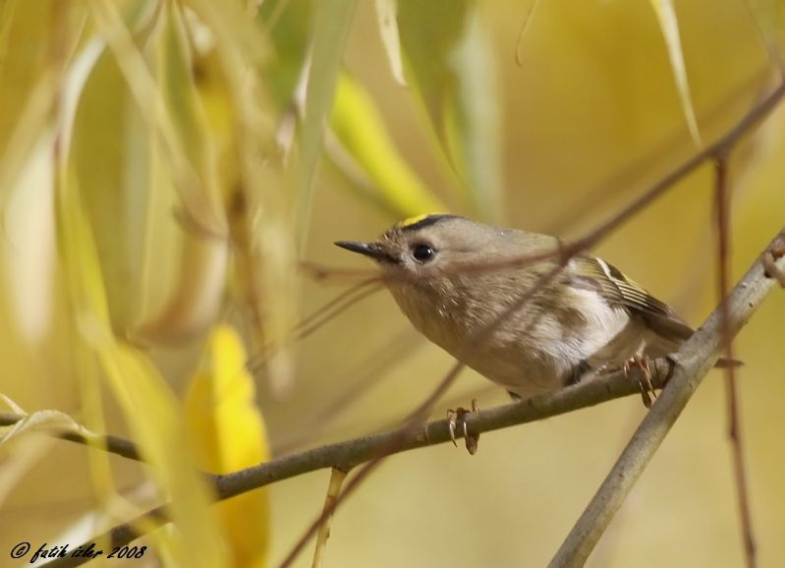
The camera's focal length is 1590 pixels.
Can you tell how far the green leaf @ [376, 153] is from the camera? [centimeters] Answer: 37.6
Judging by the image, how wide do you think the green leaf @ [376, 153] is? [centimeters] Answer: 1.4
